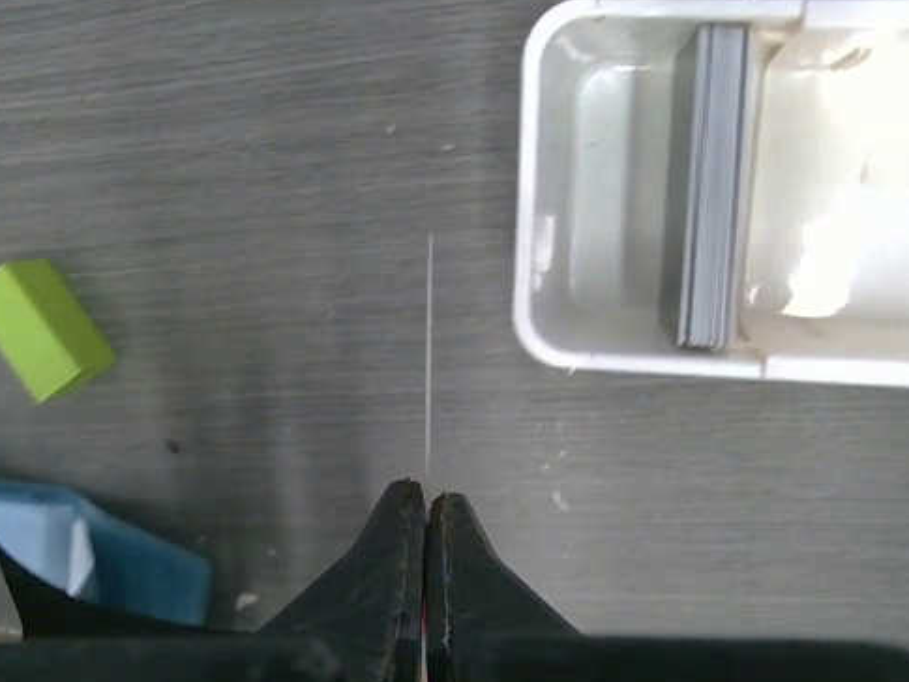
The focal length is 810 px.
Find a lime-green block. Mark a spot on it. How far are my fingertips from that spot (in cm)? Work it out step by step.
Where the fingertips would meet: at (428, 503), depth: about 14.9 cm
Lime-green block: at (23, 306), depth: about 30.7 cm
Ahead = object depth - fingertip depth = 30.7 - 14.9 = 15.8 cm
Right of the fingertips: about -15.8 cm
Down from the fingertips: about -5.7 cm
Distance = sqrt(ahead^2 + right^2 + down^2) = sqrt(15.8^2 + (-15.8)^2 + (-5.7)^2) = 23.1 cm
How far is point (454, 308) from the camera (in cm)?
30.1
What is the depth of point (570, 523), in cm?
31.3
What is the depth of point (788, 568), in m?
0.301
